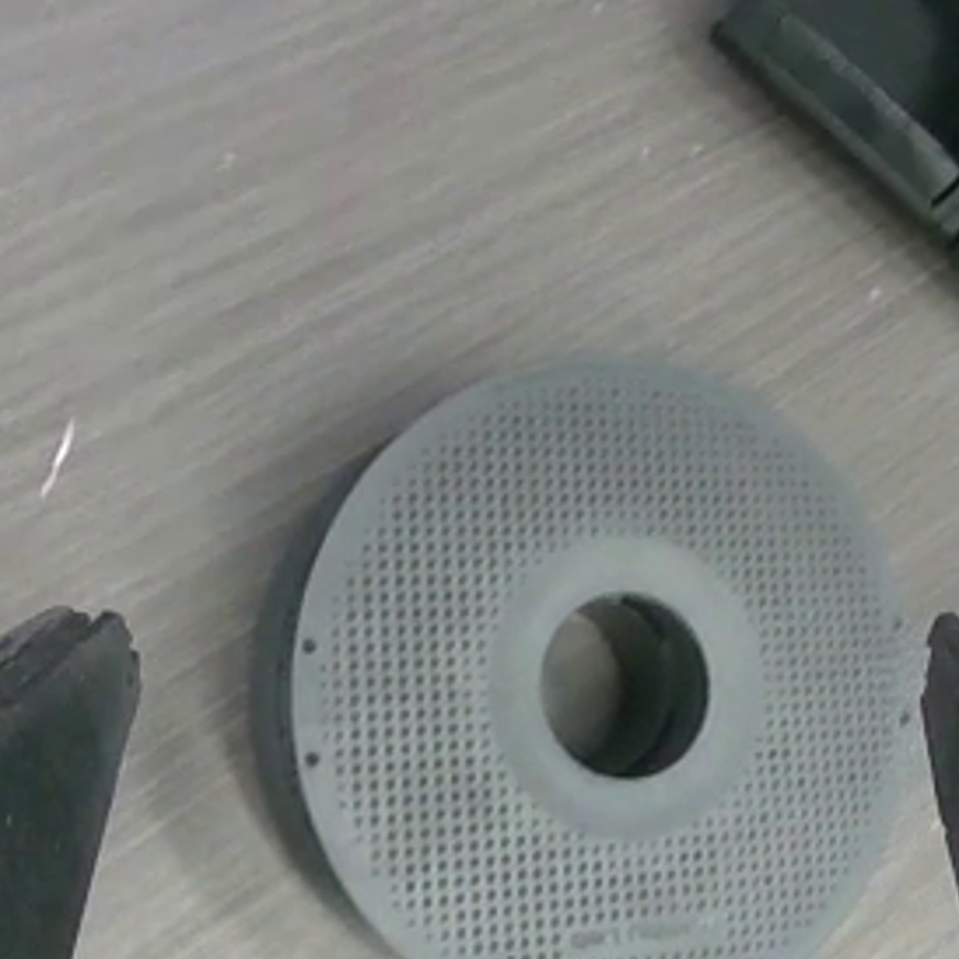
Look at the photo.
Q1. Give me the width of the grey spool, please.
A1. 19.8 cm

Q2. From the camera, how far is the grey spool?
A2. 39.3 cm

